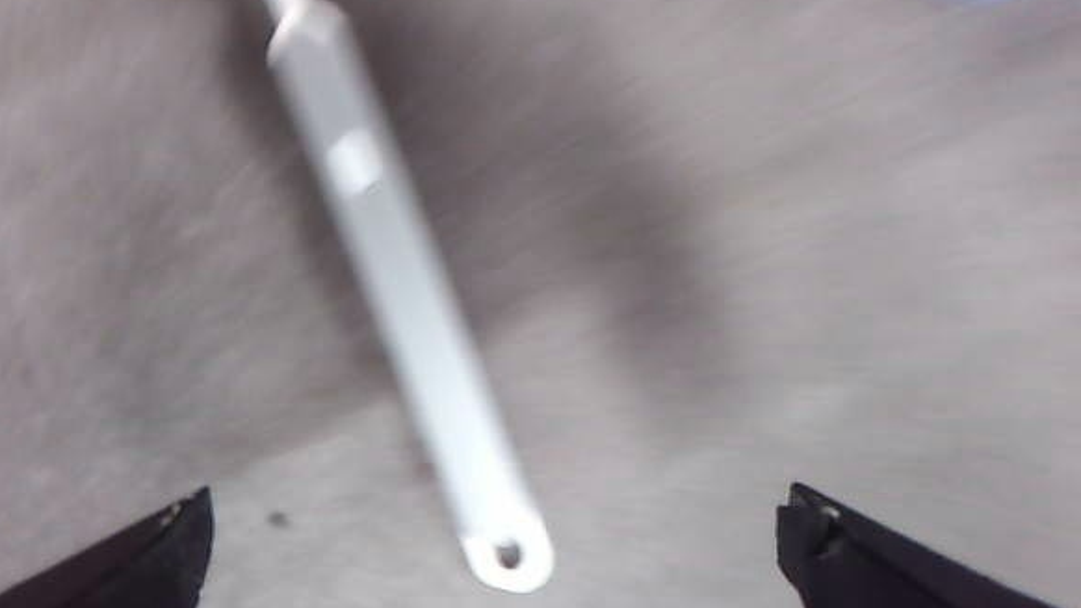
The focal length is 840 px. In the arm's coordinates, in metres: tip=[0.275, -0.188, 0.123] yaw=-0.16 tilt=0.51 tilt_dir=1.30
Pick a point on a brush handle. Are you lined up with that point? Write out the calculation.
Brush handle: pixel (476, 473)
Spot straight below the gripper: (477, 494)
Offset right in the picture ≈ 0.000 m
Offset up in the picture ≈ 0.006 m
Picture right, in the arm's axes = (cos(yaw), sin(yaw)) = (cos(-0.16), sin(-0.16)) = (0.987, -0.159)
Picture up, in the arm's axes = (-sin(yaw), cos(yaw)) = (0.159, 0.987)
Move = offset right · picture right + offset up · picture up = 0.000 · (0.987, -0.159) + 0.006 · (0.159, 0.987) = (0.001, 0.006) m
New position = tip + move = (0.275, -0.188) + (0.001, 0.006) = (0.276, -0.182) m
Length of the move = √(0.001² + 0.006²) = 0.006 m
Lined up (within 0.02 m)? 0.006 < 0.02, so yes
